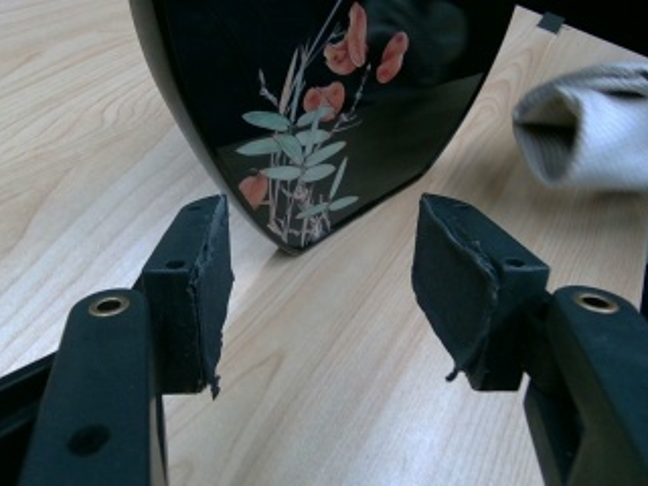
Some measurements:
In camera coordinates, the point at (308, 169) has a depth of 16.7 cm.
As far as I can tell, the point at (349, 132) is 17.5 cm from the camera.
In the comparison between the point at (527, 276) and the point at (191, 73), the closer to the camera is the point at (527, 276).
The distance from the camera to the point at (9, 399) is 6.1 cm.
